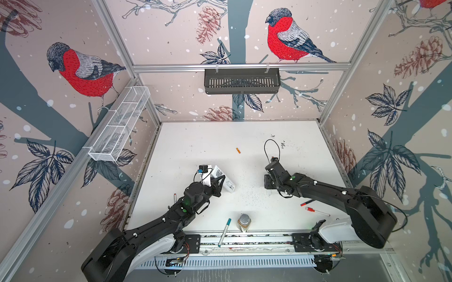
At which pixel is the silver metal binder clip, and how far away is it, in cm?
(244, 220), 70.7 cm
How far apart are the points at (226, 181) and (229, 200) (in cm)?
12.4
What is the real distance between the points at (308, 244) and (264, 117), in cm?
80.8
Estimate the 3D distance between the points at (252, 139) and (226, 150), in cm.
19.4
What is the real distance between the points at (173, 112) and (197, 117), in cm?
17.4
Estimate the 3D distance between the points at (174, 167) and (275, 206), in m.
0.601
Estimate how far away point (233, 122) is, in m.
1.299
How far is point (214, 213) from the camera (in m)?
0.850
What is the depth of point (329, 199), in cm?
51.5
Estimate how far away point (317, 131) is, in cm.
119.6
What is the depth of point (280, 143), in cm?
111.8
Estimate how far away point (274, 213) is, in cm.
83.8
